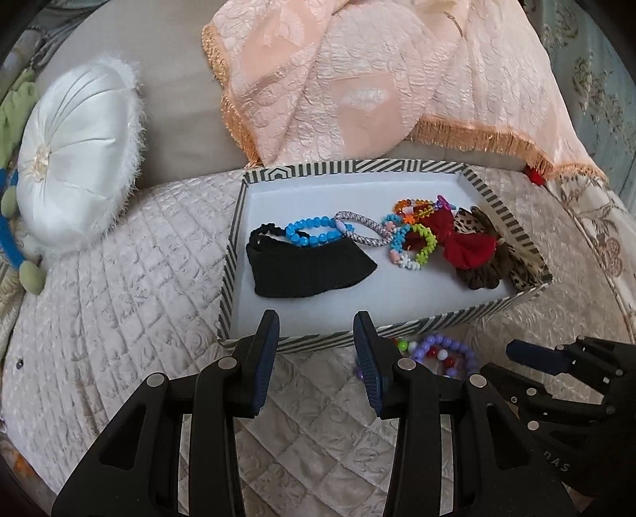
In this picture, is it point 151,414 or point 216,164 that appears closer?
point 151,414

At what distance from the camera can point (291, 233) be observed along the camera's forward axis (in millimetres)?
242

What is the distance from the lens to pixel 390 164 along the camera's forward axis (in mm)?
311

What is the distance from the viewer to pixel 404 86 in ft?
0.930

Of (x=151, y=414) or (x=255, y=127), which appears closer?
(x=151, y=414)

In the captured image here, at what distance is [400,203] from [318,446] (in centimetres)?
27.3

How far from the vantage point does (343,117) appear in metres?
0.337

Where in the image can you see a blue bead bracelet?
(313,235)

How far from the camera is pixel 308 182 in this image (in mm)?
321

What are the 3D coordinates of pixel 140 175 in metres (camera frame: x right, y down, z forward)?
(-0.371, -0.182, 0.405)

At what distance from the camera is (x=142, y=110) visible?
27.2cm

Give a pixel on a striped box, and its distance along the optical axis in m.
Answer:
(437, 318), 0.161 m

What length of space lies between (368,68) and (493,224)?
0.284 m

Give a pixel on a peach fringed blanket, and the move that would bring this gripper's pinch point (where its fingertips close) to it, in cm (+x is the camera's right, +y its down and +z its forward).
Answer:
(378,80), offset (9.6, -30.8, 15.8)

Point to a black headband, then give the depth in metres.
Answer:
(301,266), 0.197 metres

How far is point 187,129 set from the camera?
14.21 inches

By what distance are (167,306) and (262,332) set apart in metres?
0.183

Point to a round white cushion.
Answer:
(80,155)

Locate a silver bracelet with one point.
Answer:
(366, 233)

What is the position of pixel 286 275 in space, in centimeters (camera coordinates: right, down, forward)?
(-2.3, 1.1, 19.6)

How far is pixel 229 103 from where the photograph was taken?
0.295 m

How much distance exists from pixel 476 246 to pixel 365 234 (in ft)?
0.398

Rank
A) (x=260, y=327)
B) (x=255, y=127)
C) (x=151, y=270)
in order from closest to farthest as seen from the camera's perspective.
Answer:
(x=260, y=327), (x=151, y=270), (x=255, y=127)
